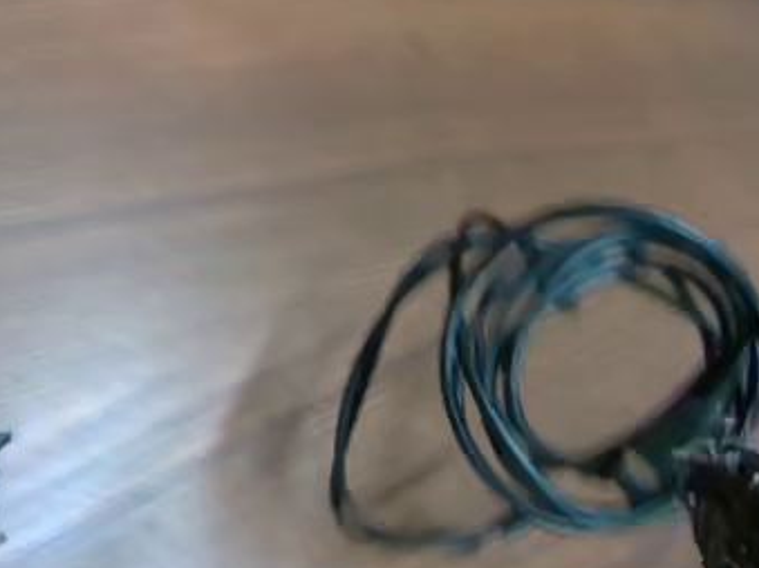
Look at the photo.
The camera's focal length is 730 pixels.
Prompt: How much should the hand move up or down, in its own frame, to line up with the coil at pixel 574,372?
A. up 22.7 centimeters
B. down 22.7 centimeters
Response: B

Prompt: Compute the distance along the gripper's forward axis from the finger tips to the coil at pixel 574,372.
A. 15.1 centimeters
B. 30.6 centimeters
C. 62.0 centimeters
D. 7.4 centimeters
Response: B

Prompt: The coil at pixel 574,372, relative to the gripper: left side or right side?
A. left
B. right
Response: B

